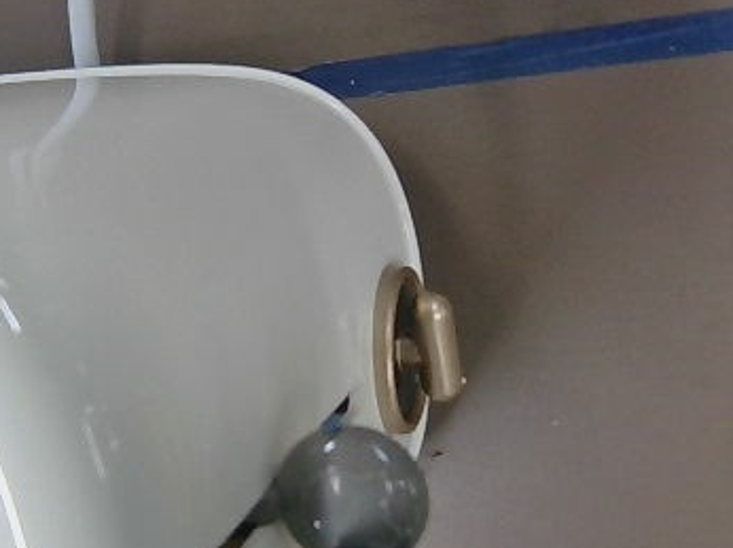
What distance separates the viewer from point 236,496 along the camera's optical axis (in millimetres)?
160

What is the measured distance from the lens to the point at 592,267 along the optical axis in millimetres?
257

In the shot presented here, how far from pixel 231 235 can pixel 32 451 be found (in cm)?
6.2

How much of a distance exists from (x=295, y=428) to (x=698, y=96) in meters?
0.129

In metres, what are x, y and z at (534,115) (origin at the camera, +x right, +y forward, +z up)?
(0.042, 0.249, 0.040)

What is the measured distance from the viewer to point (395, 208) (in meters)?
0.249

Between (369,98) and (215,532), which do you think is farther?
(369,98)

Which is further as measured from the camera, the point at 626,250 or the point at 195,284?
the point at 626,250

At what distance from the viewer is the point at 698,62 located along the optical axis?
23.6 cm

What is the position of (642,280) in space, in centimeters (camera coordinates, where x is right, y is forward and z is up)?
(7.0, 25.4, -0.2)

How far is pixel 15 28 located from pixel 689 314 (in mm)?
203

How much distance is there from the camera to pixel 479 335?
27.0 centimetres

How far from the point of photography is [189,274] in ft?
0.534

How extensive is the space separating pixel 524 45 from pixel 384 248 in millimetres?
62

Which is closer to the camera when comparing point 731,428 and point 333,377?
point 333,377

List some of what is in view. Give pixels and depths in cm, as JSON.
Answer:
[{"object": "round knob", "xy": [420, 352], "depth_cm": 23.4}]

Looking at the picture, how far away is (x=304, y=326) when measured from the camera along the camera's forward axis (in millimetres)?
190

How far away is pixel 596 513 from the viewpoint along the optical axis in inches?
10.90
